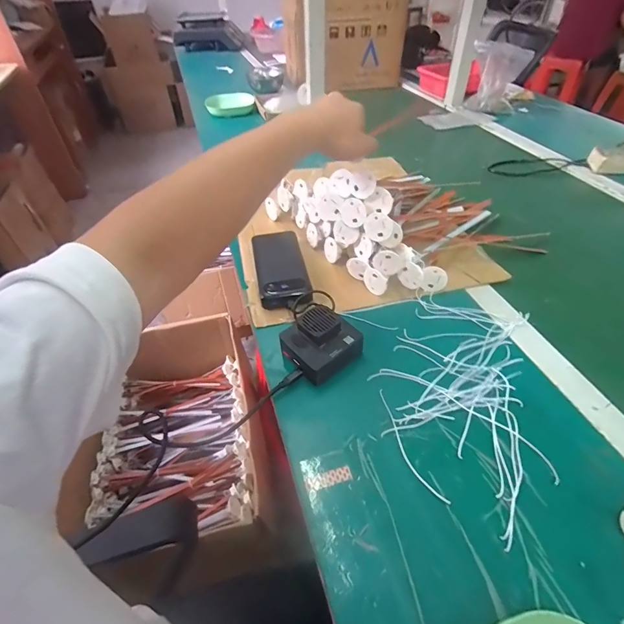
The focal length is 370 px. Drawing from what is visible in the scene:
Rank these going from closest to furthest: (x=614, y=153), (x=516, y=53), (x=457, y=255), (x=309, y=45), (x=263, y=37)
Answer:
(x=457, y=255), (x=614, y=153), (x=309, y=45), (x=516, y=53), (x=263, y=37)

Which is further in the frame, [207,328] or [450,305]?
[207,328]

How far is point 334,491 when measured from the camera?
336 mm

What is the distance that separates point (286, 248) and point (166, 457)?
0.80m

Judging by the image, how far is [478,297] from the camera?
19.97 inches

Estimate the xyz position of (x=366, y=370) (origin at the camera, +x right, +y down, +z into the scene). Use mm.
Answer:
(62, 67, 423)

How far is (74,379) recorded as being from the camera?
22.1 centimetres

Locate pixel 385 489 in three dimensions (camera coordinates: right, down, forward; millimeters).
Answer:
(67, 162, 334)

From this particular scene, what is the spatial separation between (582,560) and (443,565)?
0.359 feet

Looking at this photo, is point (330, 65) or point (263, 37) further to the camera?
point (263, 37)

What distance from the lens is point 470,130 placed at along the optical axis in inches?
40.20

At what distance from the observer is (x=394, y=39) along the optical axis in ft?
4.16

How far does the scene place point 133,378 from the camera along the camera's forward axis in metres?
1.13

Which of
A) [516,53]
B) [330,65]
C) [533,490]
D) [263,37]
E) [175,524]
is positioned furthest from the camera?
[263,37]

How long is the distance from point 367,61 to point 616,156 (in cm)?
88.6

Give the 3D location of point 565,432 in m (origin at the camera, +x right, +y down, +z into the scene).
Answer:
(0.253, 0.121, 0.366)

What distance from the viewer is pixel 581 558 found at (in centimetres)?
29.2

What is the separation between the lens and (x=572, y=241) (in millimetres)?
628

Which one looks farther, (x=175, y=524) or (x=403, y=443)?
(x=175, y=524)

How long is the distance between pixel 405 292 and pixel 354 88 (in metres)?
1.14

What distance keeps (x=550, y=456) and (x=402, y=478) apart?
14.5cm

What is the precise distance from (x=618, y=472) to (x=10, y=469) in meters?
0.47

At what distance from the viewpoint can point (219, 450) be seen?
3.445ft
